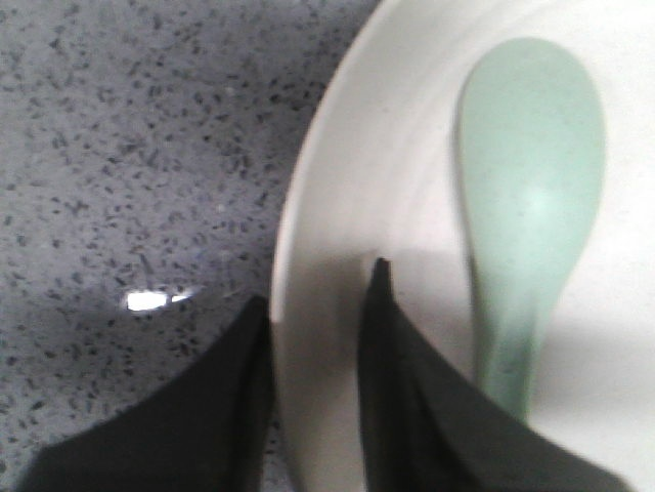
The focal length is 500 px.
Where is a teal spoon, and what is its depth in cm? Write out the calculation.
Position in the image: (530, 113)
Endpoints: (531, 38), (531, 393)
Size in the image = 393 - 38 = 355 px
True size: about 9.4 cm
Depth = focal length * true size / size in the image = 500 * 9.4 / 355 = 13.2 cm
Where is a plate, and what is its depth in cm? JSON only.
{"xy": [374, 192], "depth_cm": 12.7}
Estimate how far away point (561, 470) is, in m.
0.063
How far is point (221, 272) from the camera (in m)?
0.132
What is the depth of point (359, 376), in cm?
12.5
